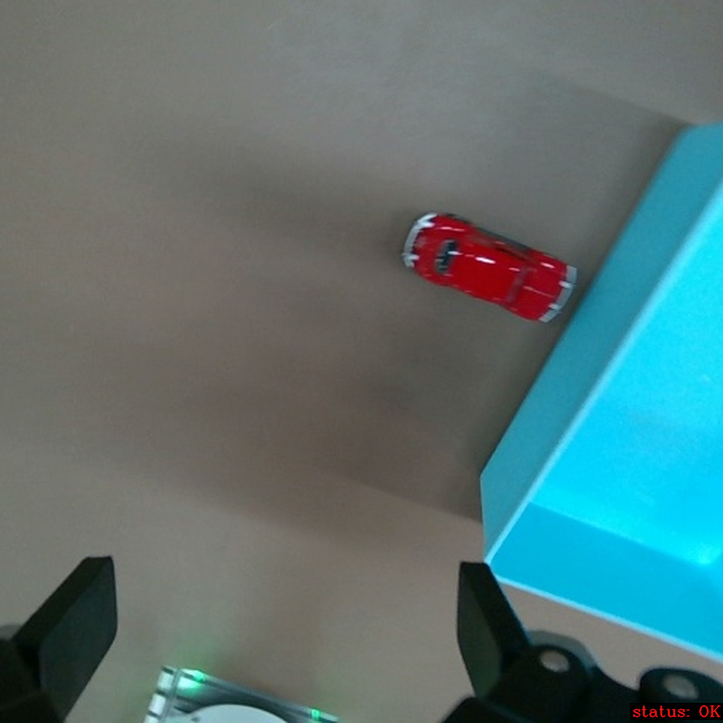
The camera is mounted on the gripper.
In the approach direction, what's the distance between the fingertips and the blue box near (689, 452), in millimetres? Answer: about 284 mm
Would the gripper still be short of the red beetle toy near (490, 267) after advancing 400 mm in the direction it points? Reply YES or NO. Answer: NO
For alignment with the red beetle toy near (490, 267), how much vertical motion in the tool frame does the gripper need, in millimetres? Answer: up: 97 mm
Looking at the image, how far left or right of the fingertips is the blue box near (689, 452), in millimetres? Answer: right: 295 mm
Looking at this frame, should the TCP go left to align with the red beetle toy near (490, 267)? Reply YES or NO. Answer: NO
